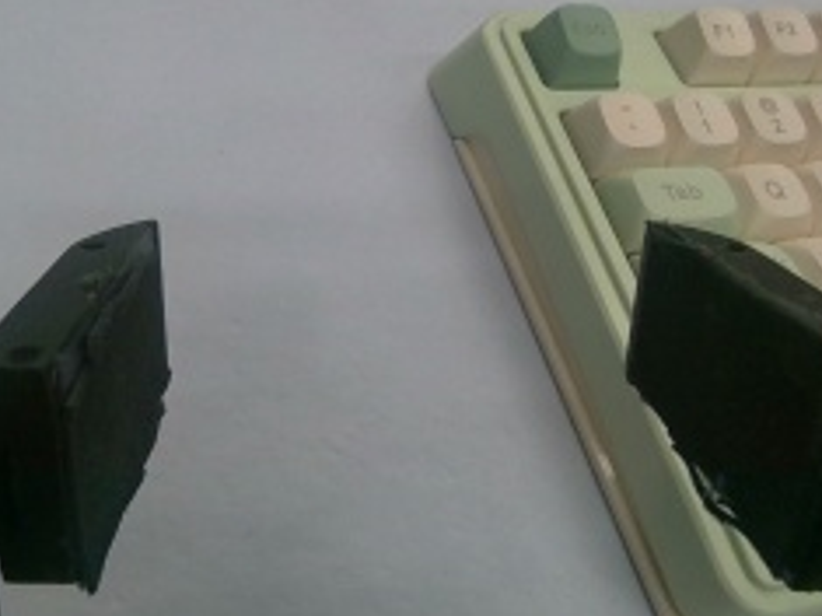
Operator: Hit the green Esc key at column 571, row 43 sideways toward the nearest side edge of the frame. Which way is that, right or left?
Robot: right
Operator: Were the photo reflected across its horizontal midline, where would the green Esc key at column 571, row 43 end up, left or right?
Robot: right
